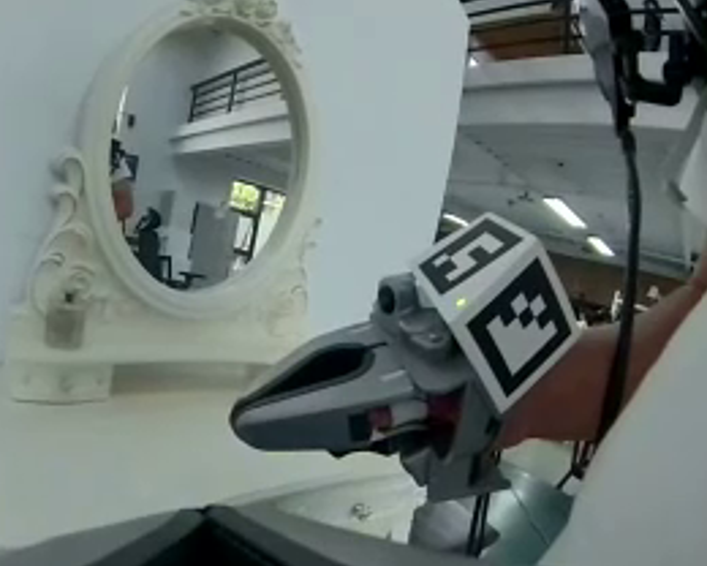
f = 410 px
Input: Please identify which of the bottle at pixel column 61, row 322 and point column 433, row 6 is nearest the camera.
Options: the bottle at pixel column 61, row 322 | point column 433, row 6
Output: the bottle at pixel column 61, row 322
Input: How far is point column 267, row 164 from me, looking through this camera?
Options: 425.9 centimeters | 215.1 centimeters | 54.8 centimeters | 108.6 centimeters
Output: 108.6 centimeters
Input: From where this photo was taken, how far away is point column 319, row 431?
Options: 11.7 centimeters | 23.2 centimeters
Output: 23.2 centimeters
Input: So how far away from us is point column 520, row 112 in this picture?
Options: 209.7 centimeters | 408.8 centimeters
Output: 408.8 centimeters
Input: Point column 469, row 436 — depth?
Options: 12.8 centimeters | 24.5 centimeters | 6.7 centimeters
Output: 24.5 centimeters
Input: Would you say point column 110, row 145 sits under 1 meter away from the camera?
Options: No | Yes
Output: Yes
